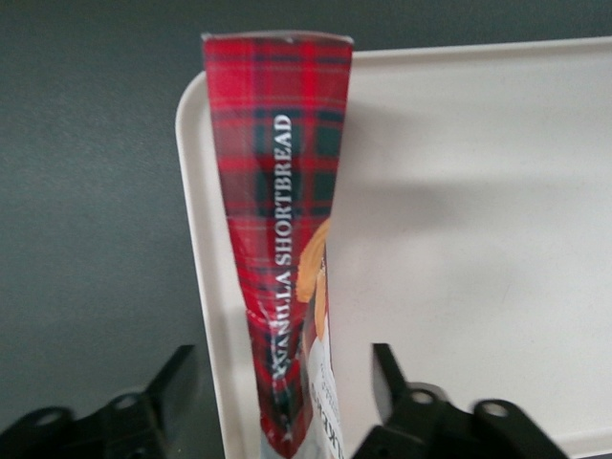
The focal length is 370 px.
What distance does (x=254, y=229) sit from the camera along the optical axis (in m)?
0.106

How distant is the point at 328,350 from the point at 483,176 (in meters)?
0.136

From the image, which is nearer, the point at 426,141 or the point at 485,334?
the point at 426,141

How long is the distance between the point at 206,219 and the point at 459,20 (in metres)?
0.177

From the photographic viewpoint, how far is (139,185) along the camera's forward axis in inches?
7.88

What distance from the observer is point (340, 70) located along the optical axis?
99 mm

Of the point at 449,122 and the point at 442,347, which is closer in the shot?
the point at 449,122

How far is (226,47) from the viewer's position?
3.63 inches

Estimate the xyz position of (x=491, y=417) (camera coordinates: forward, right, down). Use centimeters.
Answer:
(9.6, 4.8, 4.8)

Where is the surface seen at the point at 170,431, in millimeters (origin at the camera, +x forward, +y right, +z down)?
(120, -45, 65)

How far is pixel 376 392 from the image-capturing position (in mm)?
134

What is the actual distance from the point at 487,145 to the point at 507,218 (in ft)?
0.152

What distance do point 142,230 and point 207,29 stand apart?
0.368 ft

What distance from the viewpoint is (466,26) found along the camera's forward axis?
203mm

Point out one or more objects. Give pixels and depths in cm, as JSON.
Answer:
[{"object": "tray floor", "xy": [478, 240], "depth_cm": 22.6}]

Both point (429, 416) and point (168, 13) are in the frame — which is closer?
point (429, 416)

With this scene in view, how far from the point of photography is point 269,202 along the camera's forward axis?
10.3 cm

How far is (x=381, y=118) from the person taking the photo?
0.679 ft
